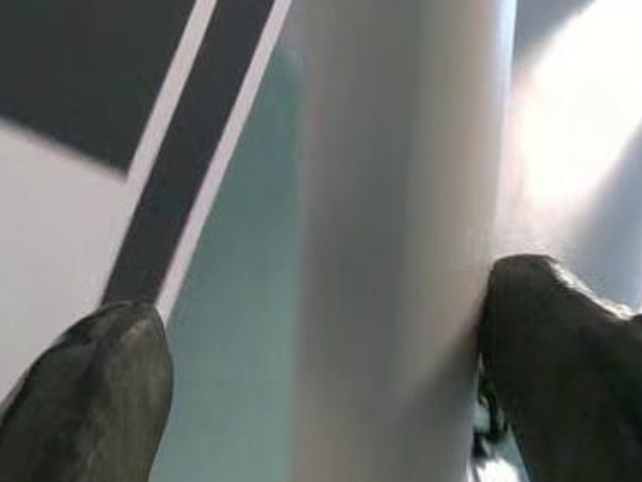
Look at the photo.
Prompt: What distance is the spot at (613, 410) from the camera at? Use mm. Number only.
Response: 69

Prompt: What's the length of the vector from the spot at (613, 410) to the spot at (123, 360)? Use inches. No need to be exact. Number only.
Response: 2

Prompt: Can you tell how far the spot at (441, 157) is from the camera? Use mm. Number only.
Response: 91

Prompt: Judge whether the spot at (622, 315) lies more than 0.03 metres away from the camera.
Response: Yep

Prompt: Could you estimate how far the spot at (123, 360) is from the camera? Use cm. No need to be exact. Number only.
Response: 8

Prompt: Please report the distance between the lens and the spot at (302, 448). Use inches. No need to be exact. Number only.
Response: 4

